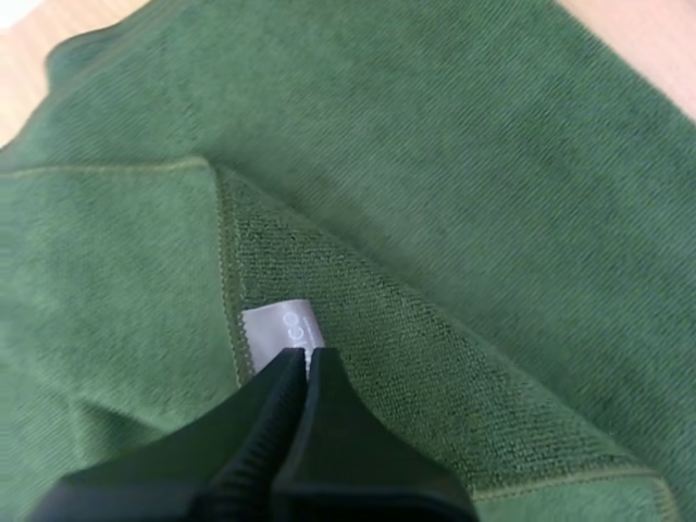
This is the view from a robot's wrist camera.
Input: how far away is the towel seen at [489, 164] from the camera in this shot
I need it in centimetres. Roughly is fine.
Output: about 19 centimetres
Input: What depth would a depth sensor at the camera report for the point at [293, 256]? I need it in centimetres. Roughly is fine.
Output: about 17 centimetres
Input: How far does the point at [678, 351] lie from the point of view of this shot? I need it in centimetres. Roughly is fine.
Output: about 17 centimetres
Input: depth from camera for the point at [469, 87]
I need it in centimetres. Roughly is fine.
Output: about 19 centimetres
